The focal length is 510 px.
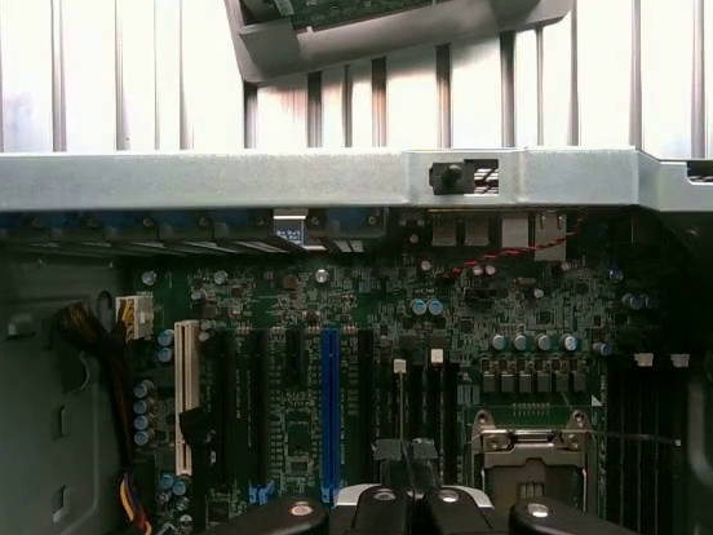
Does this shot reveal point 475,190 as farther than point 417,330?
No

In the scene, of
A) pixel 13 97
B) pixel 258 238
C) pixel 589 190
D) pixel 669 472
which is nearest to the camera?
pixel 589 190

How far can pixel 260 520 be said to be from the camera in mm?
89

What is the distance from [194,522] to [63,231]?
0.191 meters

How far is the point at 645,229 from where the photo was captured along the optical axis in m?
0.269

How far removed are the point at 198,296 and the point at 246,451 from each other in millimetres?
95

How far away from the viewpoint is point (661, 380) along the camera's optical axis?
287 millimetres

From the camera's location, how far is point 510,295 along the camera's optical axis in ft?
0.960

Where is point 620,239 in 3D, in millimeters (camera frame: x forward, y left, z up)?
(285, -151, 16)

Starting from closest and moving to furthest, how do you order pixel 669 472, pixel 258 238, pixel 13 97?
pixel 258 238 < pixel 669 472 < pixel 13 97

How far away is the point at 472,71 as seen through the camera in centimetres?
31.2

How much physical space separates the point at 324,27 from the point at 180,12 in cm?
9.6

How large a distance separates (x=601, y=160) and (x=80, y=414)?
26.1 centimetres

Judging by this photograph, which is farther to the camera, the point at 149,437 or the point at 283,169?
the point at 149,437

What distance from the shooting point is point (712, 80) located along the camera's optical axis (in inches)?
12.05

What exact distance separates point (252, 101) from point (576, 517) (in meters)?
0.294

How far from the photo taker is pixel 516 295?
0.293 metres

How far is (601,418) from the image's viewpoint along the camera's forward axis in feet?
0.949

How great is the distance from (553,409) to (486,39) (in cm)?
22.7

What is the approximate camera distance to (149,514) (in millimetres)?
281

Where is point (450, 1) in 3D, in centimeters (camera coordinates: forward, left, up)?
(30.2, -5.5, 15.7)

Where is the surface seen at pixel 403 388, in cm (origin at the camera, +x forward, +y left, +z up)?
(28.0, -2.6, -6.7)

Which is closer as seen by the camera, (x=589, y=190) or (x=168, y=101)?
(x=589, y=190)
